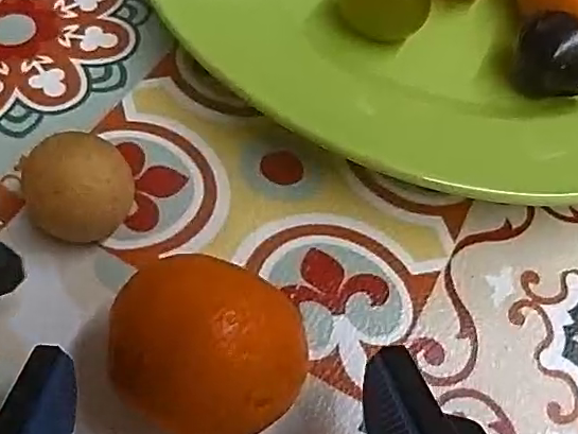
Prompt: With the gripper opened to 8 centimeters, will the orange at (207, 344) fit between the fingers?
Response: yes

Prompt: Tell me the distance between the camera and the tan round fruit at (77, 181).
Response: The tan round fruit at (77, 181) lies at roughly 14.4 centimeters from the camera.

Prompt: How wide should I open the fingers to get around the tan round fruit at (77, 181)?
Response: The estimated width of the tan round fruit at (77, 181) is 2.7 centimeters.

